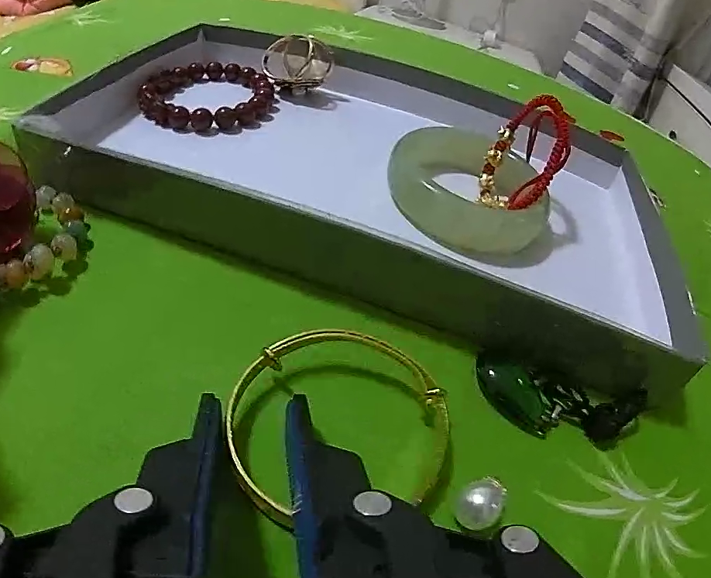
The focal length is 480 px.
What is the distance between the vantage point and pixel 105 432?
0.115 m

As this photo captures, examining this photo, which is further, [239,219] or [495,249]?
[495,249]

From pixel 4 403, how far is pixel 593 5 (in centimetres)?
128.2

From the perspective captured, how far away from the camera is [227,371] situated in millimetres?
138

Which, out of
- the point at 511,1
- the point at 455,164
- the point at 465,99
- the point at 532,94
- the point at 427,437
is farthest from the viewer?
the point at 511,1

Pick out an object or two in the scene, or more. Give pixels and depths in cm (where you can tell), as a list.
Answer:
- pearl (480, 504): 11.6 cm
- gold ring (298, 59)
- green pendant (515, 388): 15.1 cm
- grey tray (252, 256): 16.8 cm
- jade bangle (414, 187)
- red cord bracelet (550, 125)

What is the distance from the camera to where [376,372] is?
0.150 meters

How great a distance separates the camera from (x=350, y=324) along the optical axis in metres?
0.161

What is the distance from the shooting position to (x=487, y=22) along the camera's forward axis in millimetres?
1228

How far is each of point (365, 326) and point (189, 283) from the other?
0.204 feet

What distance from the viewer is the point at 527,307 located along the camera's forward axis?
0.479 feet

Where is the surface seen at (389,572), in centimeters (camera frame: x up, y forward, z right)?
(-4.1, 6.1, 0.7)

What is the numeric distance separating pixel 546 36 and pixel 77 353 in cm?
147.7

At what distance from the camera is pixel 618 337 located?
14.2 cm

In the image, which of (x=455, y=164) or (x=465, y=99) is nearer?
(x=455, y=164)

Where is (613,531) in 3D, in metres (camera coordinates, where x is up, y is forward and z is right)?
(-0.076, 0.125, 0.088)

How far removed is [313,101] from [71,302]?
0.621ft

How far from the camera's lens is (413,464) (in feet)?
0.428
